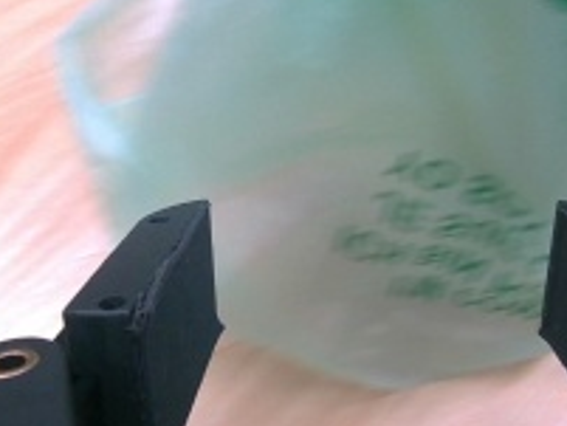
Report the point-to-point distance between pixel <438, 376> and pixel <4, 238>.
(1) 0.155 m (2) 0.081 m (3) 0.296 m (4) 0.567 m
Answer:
(1)
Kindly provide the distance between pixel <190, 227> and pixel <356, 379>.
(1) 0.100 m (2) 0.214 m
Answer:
(1)
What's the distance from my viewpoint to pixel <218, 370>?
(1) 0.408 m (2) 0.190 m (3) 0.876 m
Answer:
(2)
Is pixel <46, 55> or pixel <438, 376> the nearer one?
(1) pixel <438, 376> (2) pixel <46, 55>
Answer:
(1)
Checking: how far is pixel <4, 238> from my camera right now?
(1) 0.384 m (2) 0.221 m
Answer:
(2)
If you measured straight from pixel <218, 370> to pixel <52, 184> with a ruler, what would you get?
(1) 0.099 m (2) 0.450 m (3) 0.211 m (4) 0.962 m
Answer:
(1)
